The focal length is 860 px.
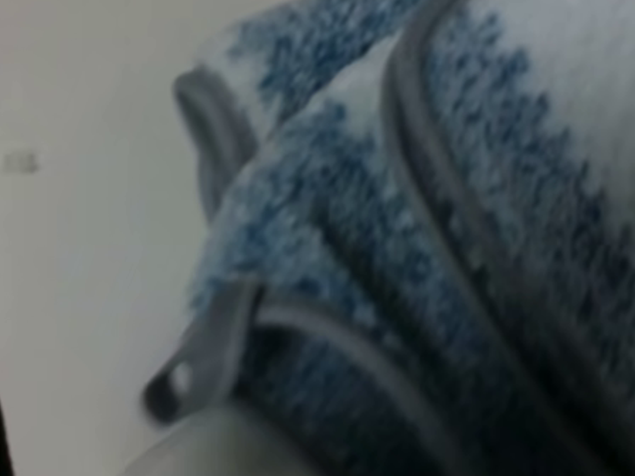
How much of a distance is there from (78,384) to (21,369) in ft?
0.044

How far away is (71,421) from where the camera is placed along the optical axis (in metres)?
0.211

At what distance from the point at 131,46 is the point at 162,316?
7.0cm

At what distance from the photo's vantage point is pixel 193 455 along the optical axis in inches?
8.55

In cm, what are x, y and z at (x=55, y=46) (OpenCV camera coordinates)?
(-6.6, -4.9, 21.9)

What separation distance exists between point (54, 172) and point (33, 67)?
0.027 m

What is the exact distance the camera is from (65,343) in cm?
20.9

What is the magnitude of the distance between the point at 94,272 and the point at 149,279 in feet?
0.044

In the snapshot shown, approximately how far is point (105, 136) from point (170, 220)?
0.027 m

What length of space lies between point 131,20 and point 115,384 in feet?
0.305

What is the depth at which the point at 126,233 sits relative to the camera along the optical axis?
0.214m

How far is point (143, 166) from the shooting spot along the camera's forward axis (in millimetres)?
219

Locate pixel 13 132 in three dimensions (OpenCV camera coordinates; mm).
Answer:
(-75, -26, 214)

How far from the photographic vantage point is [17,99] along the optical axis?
0.705 ft

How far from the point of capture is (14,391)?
0.207 metres

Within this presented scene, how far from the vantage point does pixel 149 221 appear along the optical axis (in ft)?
0.712

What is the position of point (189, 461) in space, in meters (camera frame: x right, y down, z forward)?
(-0.032, 0.055, 0.217)

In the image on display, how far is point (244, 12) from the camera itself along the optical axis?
23.2 centimetres
